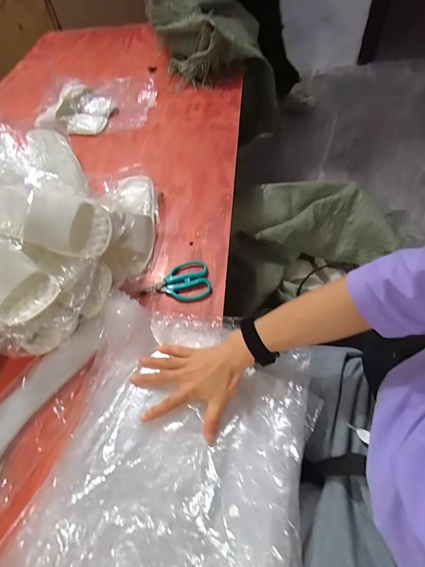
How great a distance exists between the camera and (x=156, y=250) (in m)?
0.624

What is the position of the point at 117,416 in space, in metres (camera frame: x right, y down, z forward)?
(-0.138, 0.194, 0.438)

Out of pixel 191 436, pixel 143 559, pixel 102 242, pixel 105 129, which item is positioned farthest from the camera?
pixel 105 129

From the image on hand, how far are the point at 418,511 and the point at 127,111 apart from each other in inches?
41.65

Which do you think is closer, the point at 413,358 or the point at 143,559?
the point at 143,559

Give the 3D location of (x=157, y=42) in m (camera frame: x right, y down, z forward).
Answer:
(-0.208, -0.910, 1.135)

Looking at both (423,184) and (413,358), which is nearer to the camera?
(413,358)

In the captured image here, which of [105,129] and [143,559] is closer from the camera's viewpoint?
[143,559]

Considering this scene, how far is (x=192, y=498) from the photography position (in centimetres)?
37.5

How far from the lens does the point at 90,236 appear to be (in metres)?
0.502

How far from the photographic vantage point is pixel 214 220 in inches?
25.65

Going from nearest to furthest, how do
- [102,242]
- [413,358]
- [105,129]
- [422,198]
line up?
[413,358]
[102,242]
[105,129]
[422,198]

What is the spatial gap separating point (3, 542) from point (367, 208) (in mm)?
956

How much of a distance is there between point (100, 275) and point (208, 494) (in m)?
0.367

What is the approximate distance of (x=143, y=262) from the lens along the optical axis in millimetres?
602

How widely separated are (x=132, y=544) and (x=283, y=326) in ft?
0.986

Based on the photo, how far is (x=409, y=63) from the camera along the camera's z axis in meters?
1.894

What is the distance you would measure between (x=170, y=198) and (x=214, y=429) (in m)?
0.502

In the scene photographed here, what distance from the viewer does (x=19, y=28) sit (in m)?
1.633

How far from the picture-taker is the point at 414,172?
128.1 centimetres

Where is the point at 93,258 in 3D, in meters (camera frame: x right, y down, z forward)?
(-0.194, -0.041, 0.490)

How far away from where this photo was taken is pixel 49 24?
165.6 cm

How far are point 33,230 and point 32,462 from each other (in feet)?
1.131
